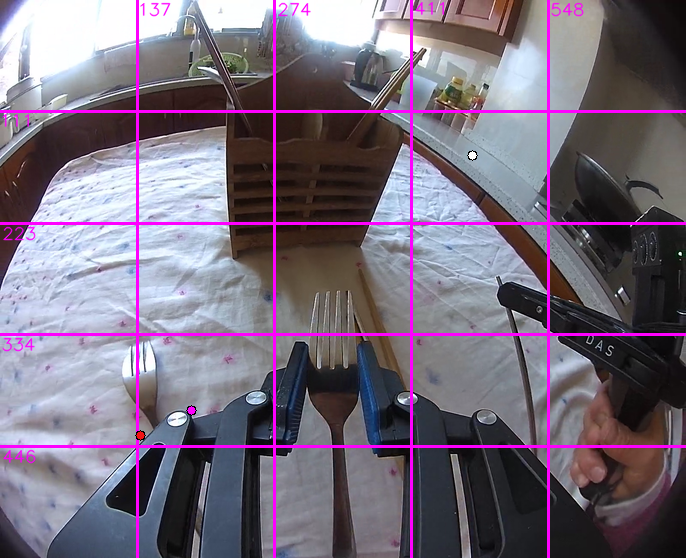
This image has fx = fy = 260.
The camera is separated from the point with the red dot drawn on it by five inches.
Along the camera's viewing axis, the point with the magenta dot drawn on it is six inches out.
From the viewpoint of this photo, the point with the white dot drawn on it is twenty-three inches away.
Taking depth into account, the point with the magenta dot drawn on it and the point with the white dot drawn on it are thirty-one inches apart.
